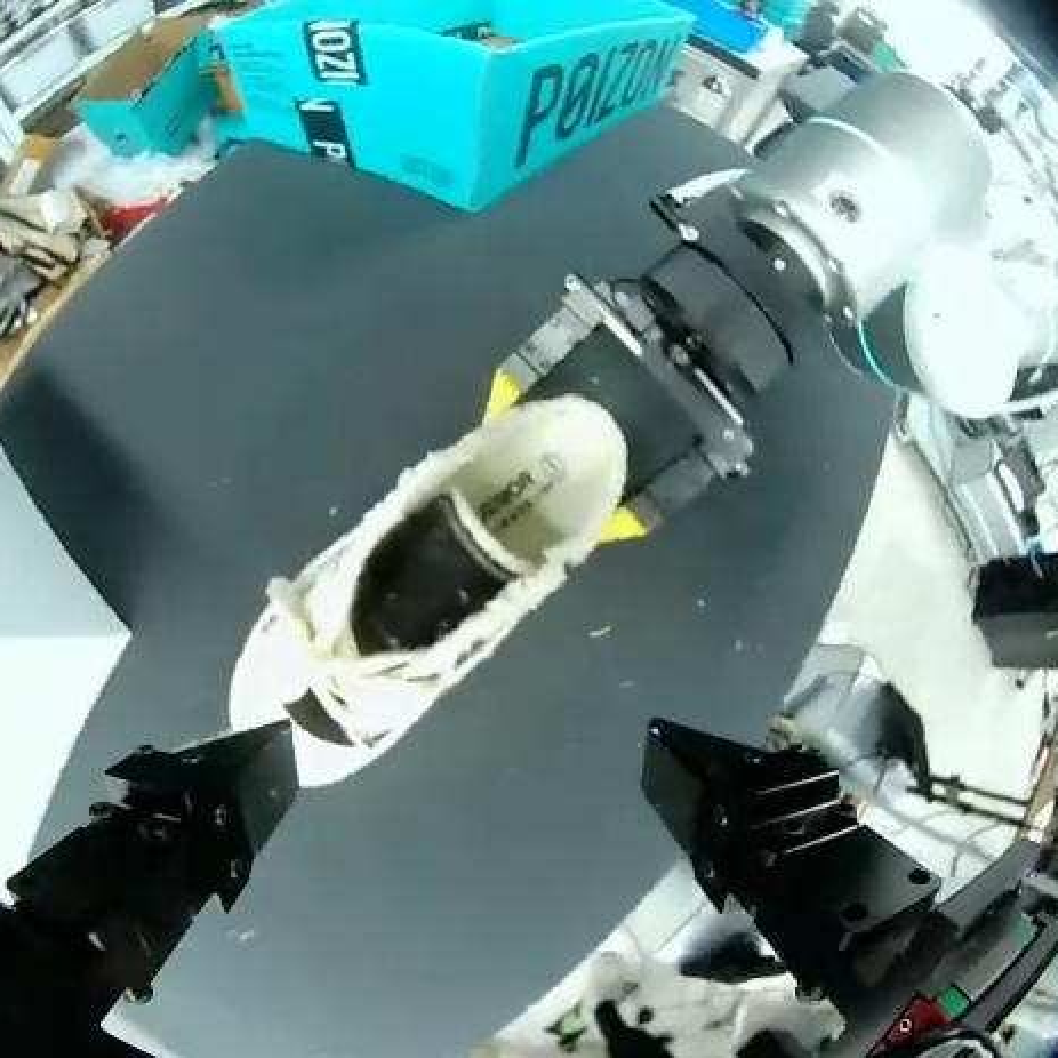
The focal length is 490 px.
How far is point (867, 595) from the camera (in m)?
1.053
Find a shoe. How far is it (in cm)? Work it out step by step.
Pixel: (359, 640)
Edges: (367, 512), (494, 649)
Apparent size = √((494 − 367)² + (649 − 512)²) = 187 px
Physical size ≈ 7.5 cm
Depth = focal length × physical size / apparent size = 490 × 7.5 / 187 = 19.7 cm
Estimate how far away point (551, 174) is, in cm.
32.2
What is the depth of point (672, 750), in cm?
9.0
